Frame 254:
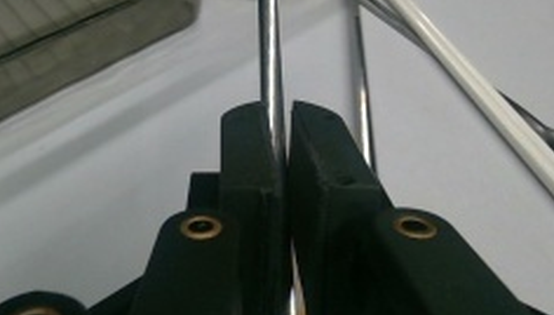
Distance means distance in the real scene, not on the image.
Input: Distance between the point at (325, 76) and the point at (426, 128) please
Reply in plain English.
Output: Roughly 5.0 cm in a straight line.
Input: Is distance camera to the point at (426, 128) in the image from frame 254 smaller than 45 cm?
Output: Yes.
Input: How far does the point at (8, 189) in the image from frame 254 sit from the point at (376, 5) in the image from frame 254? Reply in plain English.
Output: Estimated: 19.8 cm.
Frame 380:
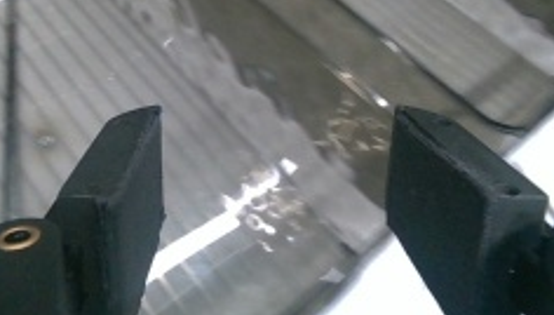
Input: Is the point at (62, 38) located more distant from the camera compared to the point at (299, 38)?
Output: Yes.
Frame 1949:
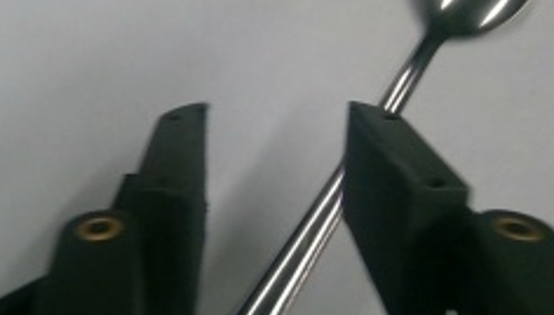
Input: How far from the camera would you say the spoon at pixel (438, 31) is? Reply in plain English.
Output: Estimated at 16.8 cm.
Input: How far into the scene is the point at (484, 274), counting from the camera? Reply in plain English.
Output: Its depth is about 6.8 cm.
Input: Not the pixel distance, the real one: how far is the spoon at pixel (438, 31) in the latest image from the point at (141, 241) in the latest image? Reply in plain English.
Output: Around 13.1 cm, point to point.
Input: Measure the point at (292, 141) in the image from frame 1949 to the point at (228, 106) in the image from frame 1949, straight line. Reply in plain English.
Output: ~2.0 cm
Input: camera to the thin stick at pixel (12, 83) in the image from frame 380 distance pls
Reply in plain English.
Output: The thin stick at pixel (12, 83) in the image from frame 380 sits about 23.0 cm away.
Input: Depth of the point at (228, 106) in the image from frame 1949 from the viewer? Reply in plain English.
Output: That's 14.4 cm.
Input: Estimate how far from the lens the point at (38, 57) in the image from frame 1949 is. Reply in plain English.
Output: 13.7 cm or so.
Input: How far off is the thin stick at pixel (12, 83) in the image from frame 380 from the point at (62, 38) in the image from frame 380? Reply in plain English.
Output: Somewhere around 3.6 cm.
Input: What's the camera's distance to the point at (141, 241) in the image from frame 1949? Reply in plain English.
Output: The depth is 7.2 cm.
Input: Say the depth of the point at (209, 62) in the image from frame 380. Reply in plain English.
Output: Close to 23.3 cm.
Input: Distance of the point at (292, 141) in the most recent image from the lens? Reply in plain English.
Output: It's 14.3 cm away.
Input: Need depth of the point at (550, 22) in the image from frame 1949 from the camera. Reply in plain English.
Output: The point at (550, 22) in the image from frame 1949 sits about 18.1 cm away.
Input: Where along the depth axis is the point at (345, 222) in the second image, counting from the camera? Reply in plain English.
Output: The camera is 22.4 cm from the point at (345, 222) in the second image.
